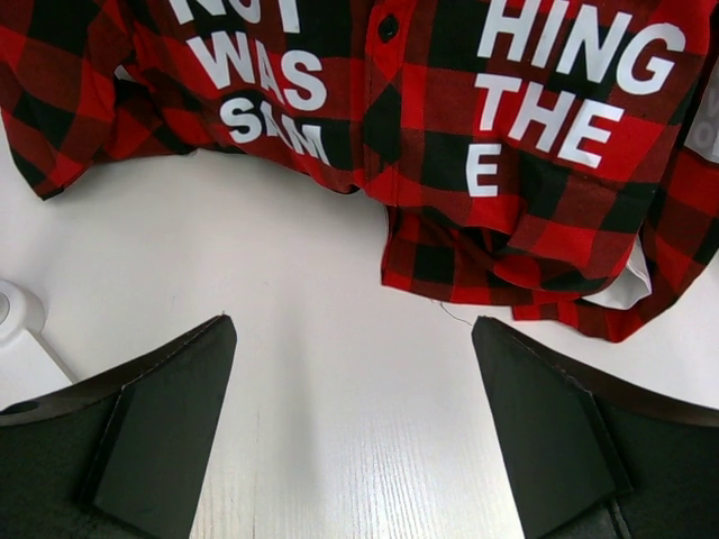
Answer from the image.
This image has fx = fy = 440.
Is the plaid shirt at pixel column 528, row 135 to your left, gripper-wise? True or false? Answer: False
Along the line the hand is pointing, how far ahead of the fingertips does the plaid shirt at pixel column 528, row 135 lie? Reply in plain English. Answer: Looking down the gripper's axis, the fingertips are behind the plaid shirt at pixel column 528, row 135 by 17.2 cm.
